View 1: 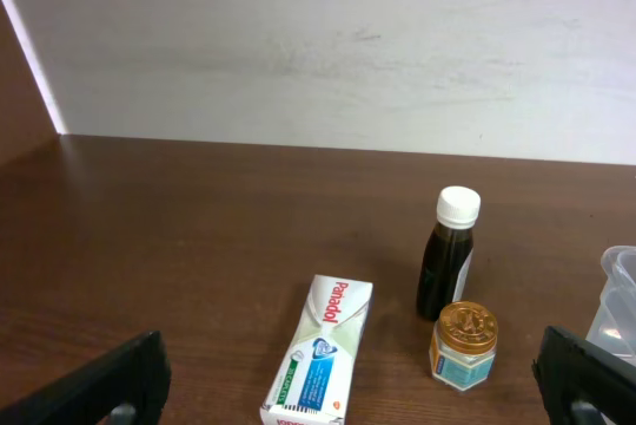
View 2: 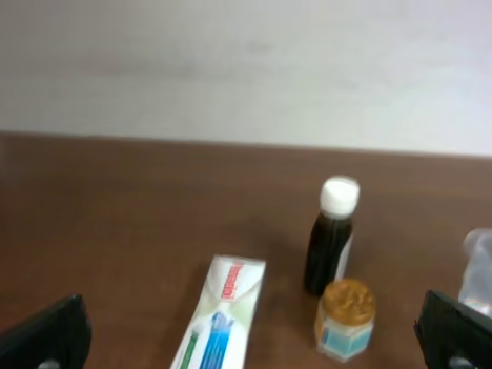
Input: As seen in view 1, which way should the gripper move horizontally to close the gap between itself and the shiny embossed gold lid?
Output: Right
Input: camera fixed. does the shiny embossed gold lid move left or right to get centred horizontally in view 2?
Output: Left
